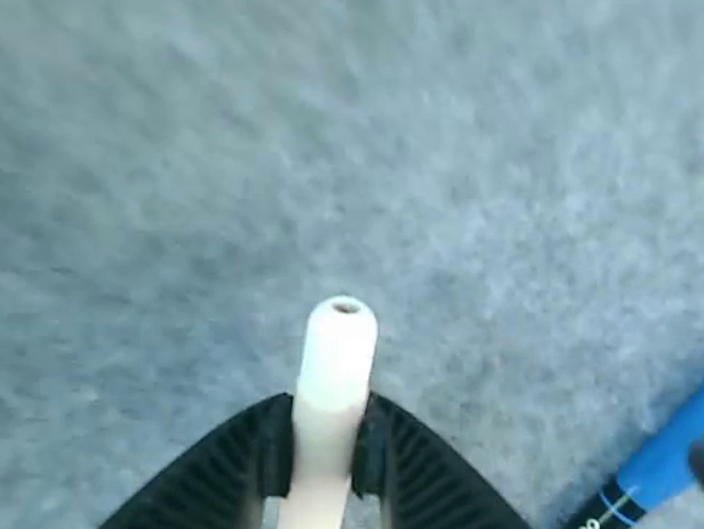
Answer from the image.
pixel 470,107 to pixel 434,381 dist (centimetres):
6
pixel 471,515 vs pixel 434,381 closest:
pixel 471,515
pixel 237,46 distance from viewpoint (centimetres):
13
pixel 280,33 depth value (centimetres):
13
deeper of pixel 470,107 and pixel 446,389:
pixel 446,389
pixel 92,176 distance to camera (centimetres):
14
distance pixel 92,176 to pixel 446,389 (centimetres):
9
